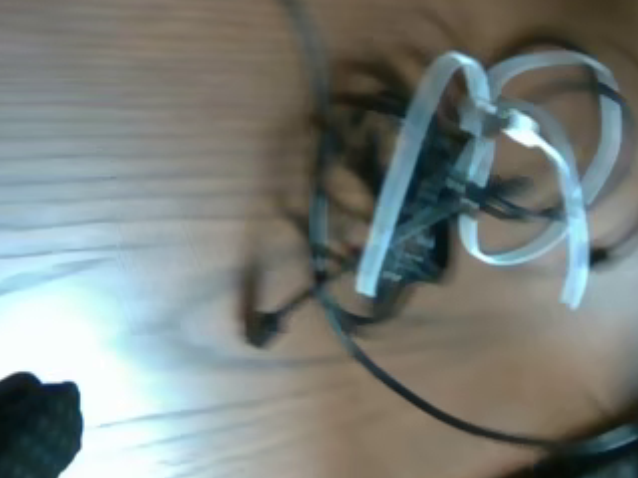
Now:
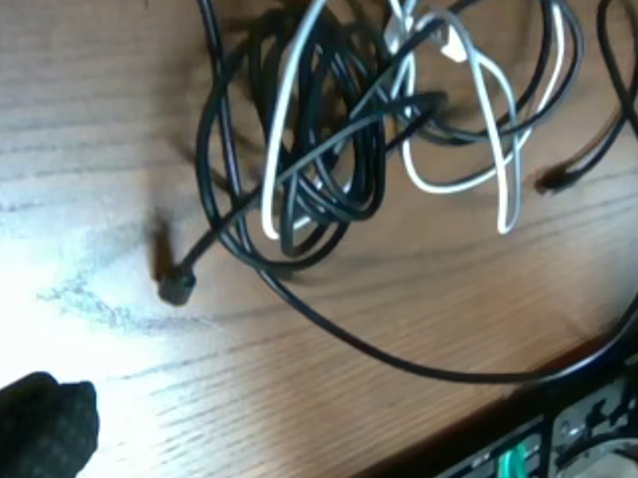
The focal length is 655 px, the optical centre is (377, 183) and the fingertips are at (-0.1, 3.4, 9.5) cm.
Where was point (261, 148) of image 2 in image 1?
[354, 207]
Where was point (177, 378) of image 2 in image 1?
[241, 417]
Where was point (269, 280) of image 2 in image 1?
[340, 331]
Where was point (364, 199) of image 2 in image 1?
[436, 264]
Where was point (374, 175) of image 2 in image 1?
[443, 242]
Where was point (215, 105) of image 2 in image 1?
[317, 167]
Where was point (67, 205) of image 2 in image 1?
[175, 248]
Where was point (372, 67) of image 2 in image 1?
[451, 145]
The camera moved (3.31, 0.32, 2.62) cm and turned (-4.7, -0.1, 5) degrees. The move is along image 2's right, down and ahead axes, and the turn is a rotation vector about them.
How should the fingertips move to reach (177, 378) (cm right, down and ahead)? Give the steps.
In image 1: (241, 417)
Lens distortion: small
Without the rotation = (241, 417) rotated by (4.7, 0.1, -5) degrees = (264, 369)
Shift in x = 264 - 177 = 87 px
Pixels from centre = 264 - 377 = -113 px
Depth = (focal length * move right - pixels from centre * move ahead) / shift = (655 * 3.31 - (-113) * 2.62) / 87 = (2168.05 - (-296.06)) / 87 = 2464.11 / 87 = 28.3 cm
Right of the camera = (x - centre x) * depth / focal length = (177 - 377) * 28.3 / 655 = -8.6 cm
Down from the camera = (y - centre y) * depth / focal length = (378 - 183) * 28.3 / 655 = 8.4 cm
From the fingertips = (right, down, depth) - fingertips = (-8.6, 8.4, 28.3) - (-0.1, 3.4, 9.5) = (-8.5, 5.0, 18.8) cm
Between the fingers? no
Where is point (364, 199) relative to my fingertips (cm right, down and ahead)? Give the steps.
In image 1: (436, 264)
Lens distortion: small
Without the rotation = (436, 264) rotated by (4.7, 0.1, -5) degrees = (441, 205)
Shift in x = 441 - 364 = 77 px
Pixels from centre = 441 - 377 = 64 px
Depth = (focal length * move right - pixels from centre * move ahead) / shift = (655 * 3.31 - 64 * 2.62) / 77 = (2168.05 - 167.68) / 77 = 2000.37 / 77 = 26.0 cm
Right of the camera = (x - centre x) * depth / focal length = (364 - 377) * 26.0 / 655 = -0.5 cm
Down from the camera = (y - centre y) * depth / focal length = (199 - 183) * 26.0 / 655 = 0.6 cm
From the fingertips = (right, down, depth) - fingertips = (-0.5, 0.6, 26.0) - (-0.1, 3.4, 9.5) = (-0.4, -2.8, 16.5) cm
Between the fingers? no
